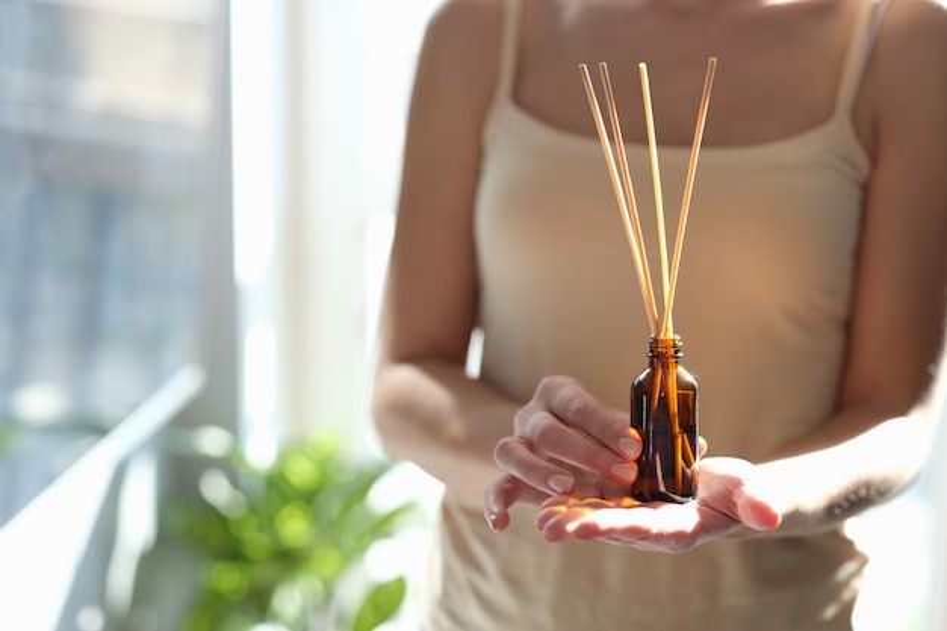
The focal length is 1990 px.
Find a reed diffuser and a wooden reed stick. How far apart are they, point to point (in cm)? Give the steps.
Reed diffuser: pixel (664, 345), depth ≈ 111.3 cm
Wooden reed stick: pixel (689, 197), depth ≈ 112.8 cm
Gap in the image plane ≈ 8.5 cm
Depth gap = 112.8 - 111.3 = 1.5 cm
Distance = √(gap in the image plane² + depth gap²) = √(8.5² + 1.5²) = 8.6 cm
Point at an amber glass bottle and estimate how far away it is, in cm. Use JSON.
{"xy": [664, 425], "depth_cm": 111.5}
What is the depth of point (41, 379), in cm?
152.9
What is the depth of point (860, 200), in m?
1.321
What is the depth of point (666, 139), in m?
1.359
